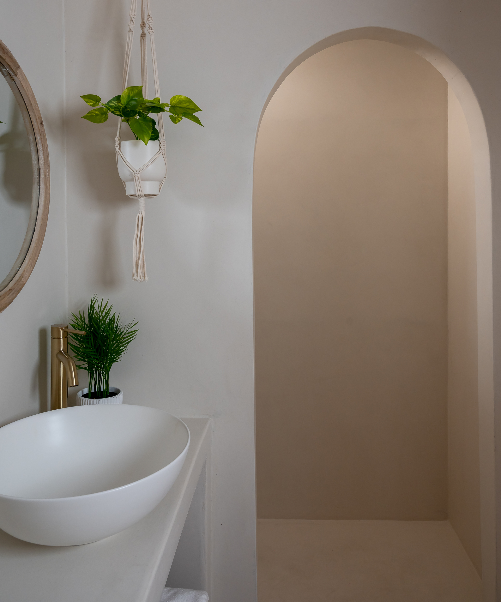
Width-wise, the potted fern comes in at 0.15 metres.
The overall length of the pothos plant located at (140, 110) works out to 0.30 metres.
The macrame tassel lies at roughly 1.68 metres from the camera.
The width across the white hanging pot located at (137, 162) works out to 0.12 metres.
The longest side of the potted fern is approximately 0.28 metres.
